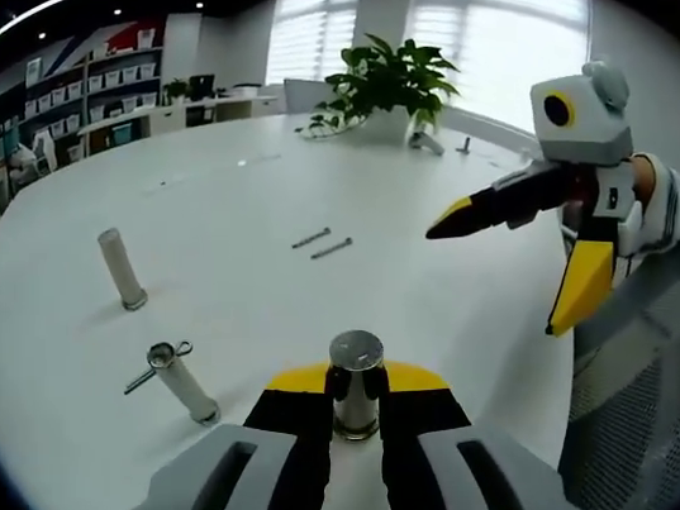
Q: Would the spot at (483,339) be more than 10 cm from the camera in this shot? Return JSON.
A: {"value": true}
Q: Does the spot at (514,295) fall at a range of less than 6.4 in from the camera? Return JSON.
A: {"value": false}
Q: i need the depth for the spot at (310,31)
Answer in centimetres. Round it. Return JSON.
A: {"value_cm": 268}
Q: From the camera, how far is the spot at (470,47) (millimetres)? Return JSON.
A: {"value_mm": 1640}
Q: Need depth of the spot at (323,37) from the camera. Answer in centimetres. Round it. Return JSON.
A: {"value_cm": 261}
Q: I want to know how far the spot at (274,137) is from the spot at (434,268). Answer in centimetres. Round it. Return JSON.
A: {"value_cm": 62}
